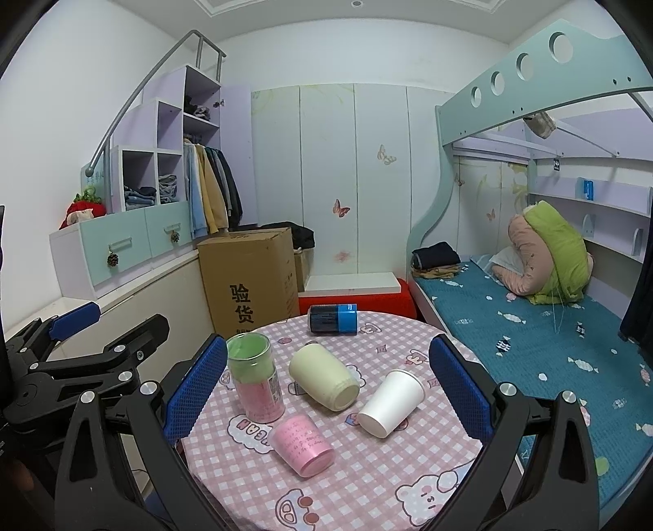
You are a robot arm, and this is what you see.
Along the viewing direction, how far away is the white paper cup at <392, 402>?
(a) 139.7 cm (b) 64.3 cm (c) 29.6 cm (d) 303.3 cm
(c) 29.6 cm
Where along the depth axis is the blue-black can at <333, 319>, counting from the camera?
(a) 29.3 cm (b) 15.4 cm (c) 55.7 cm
(c) 55.7 cm
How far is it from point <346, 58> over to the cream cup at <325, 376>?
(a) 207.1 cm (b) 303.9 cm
(a) 207.1 cm
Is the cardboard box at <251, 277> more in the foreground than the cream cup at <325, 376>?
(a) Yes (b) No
(b) No
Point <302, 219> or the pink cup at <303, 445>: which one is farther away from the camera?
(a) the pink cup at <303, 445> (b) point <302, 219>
(b) point <302, 219>
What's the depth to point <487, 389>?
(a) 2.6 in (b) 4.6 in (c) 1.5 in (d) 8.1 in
(a) 2.6 in
